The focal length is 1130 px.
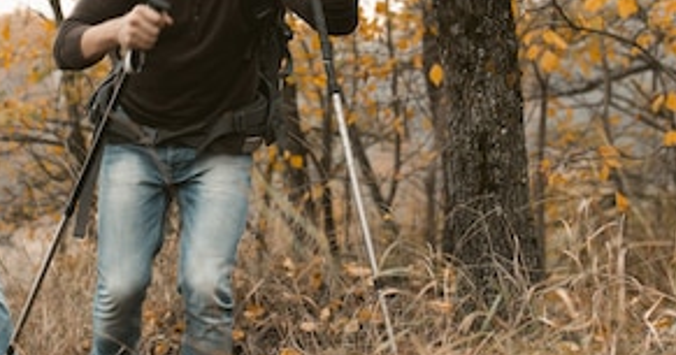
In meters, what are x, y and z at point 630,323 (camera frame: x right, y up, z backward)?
(0.88, -0.44, -3.49)

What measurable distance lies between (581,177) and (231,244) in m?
4.25

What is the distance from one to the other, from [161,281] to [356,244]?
1270 millimetres

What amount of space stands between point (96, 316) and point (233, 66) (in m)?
0.95

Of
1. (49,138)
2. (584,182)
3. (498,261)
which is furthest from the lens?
(49,138)

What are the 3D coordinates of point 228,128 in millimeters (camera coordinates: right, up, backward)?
(-355, 159, -3655)

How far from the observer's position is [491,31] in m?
4.16

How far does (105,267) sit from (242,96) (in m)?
0.72

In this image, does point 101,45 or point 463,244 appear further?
point 463,244

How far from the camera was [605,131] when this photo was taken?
9.44 m

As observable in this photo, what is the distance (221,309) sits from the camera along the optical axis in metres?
3.67

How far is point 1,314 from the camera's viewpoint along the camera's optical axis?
3.95 meters

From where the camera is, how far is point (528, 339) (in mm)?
3577

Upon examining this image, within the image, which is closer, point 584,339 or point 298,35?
point 584,339

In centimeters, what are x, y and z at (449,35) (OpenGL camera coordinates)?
(41, 53, -419)

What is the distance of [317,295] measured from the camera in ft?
16.8

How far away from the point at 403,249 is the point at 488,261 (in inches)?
41.6

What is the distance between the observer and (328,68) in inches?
135

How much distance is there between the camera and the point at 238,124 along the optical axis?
3665 millimetres

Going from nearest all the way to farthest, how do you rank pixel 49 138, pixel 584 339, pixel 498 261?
pixel 584 339 < pixel 498 261 < pixel 49 138

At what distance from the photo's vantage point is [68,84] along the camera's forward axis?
27.7 feet

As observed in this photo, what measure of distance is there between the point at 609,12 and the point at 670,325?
7.35m

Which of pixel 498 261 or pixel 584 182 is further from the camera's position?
pixel 584 182
